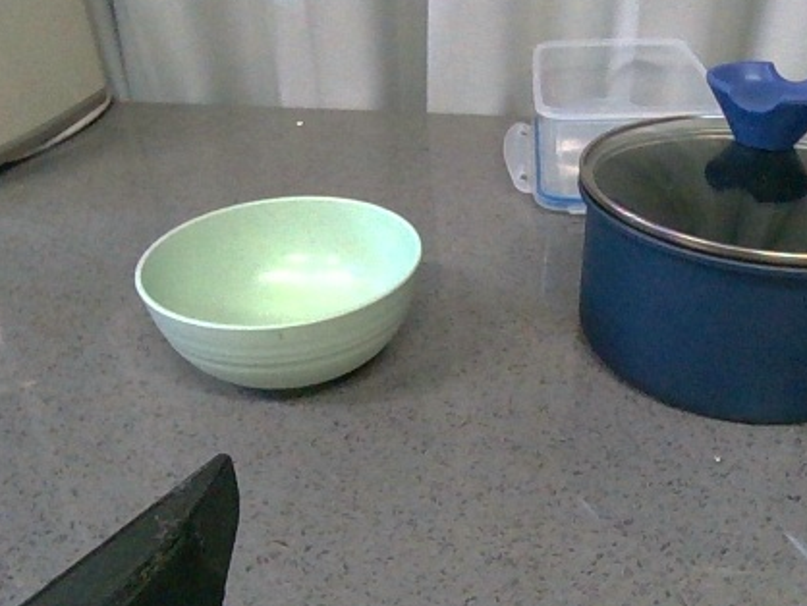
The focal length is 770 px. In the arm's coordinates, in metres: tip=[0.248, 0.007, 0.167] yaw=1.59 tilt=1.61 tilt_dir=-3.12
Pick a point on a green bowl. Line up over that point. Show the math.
Green bowl: at (275, 294)
Where the gripper would land: below the image
Offset right in the image ~ -0.120 m
Offset up in the image ~ 0.291 m
Image right, in the arm's axes = (cos(yaw), sin(yaw)) = (cos(1.59), sin(1.59)) = (-0.019, 1.000)
Image up, in the arm's axes = (-sin(yaw), cos(yaw)) = (-1.000, -0.019)
Move = offset right * image right + offset up * image up = -0.120 * (-0.019, 1.000) + 0.291 * (-1.000, -0.019) = (-0.289, -0.126) m
New position = tip + move = (0.248, 0.007) + (-0.289, -0.126) = (-0.041, -0.119) m
Length of the move = sqrt((-0.289)**2 + (-0.126)**2) = 0.315 m
Lined up to begin with (within 0.02 m)? 0.315 >= 0.02, so no
